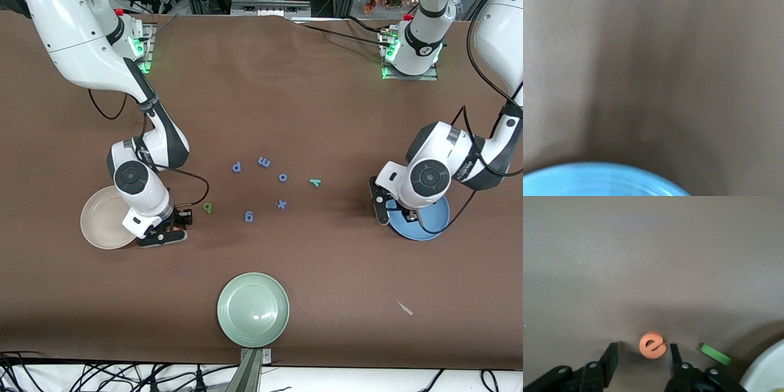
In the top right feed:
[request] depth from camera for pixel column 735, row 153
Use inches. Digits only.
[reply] 9.2
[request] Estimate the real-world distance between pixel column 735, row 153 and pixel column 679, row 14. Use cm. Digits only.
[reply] 10.4
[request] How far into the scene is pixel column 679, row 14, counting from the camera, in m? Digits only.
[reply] 0.208
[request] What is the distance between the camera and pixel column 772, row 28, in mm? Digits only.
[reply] 220
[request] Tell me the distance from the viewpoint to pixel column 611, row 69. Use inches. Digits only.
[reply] 8.1
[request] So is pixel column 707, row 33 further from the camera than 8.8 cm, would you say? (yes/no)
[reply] Yes
